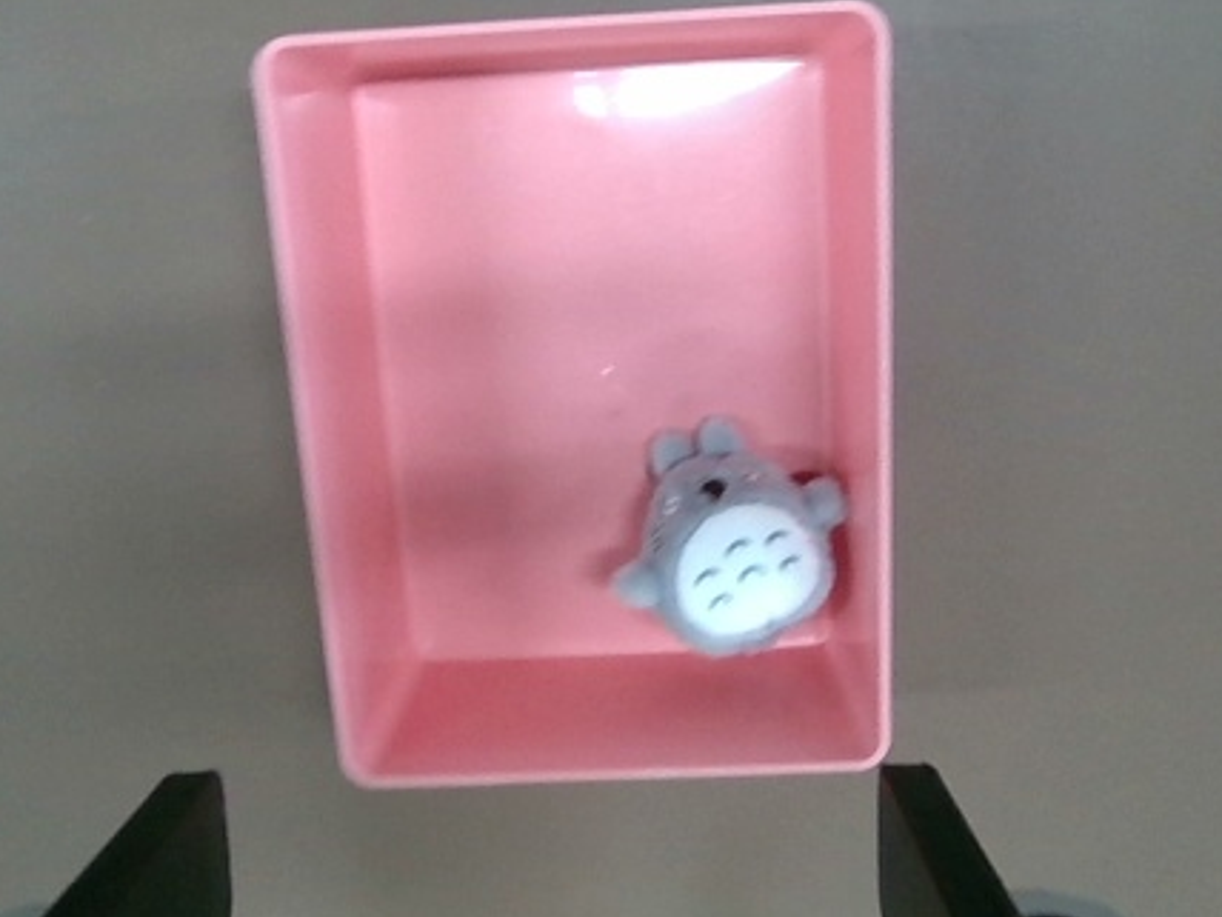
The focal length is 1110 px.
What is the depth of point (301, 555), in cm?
56.8
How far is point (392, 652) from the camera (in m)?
0.552
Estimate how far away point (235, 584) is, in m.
0.573
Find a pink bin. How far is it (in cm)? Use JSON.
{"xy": [566, 238], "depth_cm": 53.0}
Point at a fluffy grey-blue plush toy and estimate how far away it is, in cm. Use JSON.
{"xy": [738, 564], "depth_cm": 49.2}
